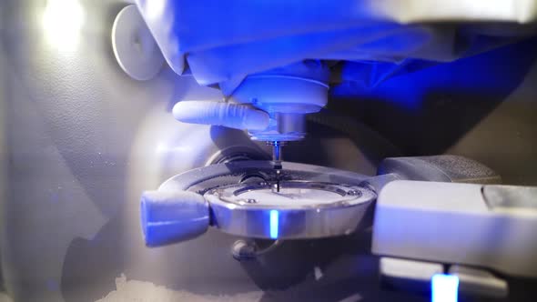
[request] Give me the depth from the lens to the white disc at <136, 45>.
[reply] About 40.9cm.
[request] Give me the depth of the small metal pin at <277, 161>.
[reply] About 35.1cm.
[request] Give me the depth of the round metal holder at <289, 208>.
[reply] About 26.8cm.
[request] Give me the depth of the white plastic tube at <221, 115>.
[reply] About 31.0cm.
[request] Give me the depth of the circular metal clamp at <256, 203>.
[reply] About 28.2cm.
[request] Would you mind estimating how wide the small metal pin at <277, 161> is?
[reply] About 0.6cm.
